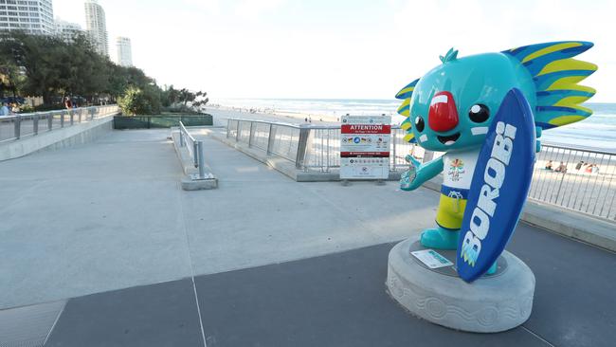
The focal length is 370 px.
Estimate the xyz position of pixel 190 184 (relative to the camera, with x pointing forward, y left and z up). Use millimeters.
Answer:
(7547, 2418, -223)

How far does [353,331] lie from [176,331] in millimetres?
1405

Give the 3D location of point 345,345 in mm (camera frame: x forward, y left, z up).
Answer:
(2760, -281, -1289)

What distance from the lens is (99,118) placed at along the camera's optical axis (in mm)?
23141

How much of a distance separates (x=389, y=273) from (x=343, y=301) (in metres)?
0.52

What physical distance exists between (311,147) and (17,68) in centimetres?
3715

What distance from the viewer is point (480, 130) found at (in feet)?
10.2

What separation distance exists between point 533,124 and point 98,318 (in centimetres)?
370

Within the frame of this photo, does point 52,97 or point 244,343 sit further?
point 52,97

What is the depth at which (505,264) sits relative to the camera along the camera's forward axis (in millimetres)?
3373

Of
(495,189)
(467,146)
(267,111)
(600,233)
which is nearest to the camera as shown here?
(495,189)

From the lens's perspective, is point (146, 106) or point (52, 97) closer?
point (146, 106)

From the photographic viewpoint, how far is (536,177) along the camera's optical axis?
27.6 ft

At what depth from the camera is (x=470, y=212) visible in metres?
2.99

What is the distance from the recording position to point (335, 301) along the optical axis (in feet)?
11.0

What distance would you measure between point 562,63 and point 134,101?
3150cm

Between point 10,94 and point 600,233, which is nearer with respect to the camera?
point 600,233

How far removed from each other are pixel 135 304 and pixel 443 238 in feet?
9.83

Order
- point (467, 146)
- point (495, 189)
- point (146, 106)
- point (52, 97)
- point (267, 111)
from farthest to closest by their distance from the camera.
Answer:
point (267, 111) → point (52, 97) → point (146, 106) → point (467, 146) → point (495, 189)

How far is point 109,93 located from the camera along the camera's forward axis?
55.5 m

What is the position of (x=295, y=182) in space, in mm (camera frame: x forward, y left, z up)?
(8398, 292, -205)

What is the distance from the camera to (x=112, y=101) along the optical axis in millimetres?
63969

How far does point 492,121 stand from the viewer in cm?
286
